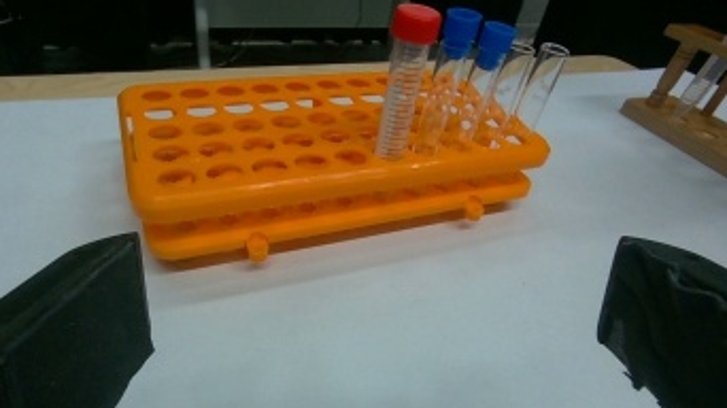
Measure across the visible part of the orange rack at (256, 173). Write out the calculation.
True span ≈ 23.9 cm
Opposite edges: (127, 176), (547, 153)
Span in the image = √((547 - 127)² + (176 - 153)²) = 421 px
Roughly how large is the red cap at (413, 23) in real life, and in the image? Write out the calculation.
True span ≈ 2.1 cm
Opposite edges: (393, 18), (438, 29)
Span in the image = √((438 - 393)² + (29 - 18)²) = 46 px
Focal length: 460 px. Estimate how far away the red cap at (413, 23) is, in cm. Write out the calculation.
Distance from the camera = focal length × true span / span in the image = 460 × 2.1 / 46 = 21.0 cm
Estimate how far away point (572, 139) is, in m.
0.404
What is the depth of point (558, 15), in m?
1.391
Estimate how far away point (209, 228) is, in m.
0.230
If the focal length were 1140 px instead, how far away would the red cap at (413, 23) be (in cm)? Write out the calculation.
Distance from the camera = focal length × true span / span in the image = 1140 × 2.1 / 46 = 52.0 cm
